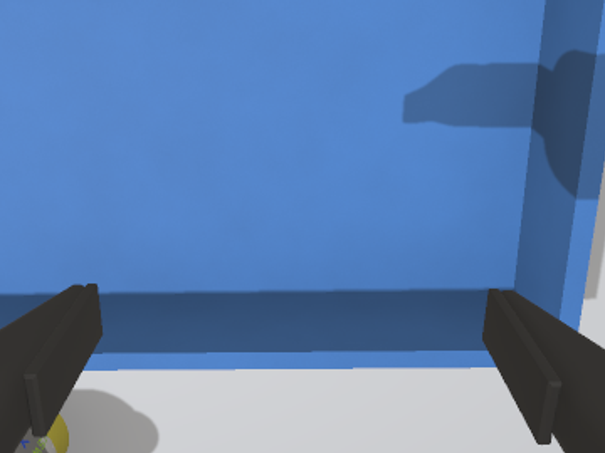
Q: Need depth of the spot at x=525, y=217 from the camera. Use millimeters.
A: 251 mm.
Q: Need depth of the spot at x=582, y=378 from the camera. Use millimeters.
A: 85 mm.
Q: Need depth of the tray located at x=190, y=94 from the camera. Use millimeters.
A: 236 mm.
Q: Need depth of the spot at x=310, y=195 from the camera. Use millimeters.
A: 251 mm.
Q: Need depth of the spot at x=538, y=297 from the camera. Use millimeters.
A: 239 mm.
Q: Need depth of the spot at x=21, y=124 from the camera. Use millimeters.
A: 240 mm.
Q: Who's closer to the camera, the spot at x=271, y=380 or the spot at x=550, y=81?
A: The spot at x=550, y=81.
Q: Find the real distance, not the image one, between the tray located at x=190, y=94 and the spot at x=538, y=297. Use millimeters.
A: 159 mm.
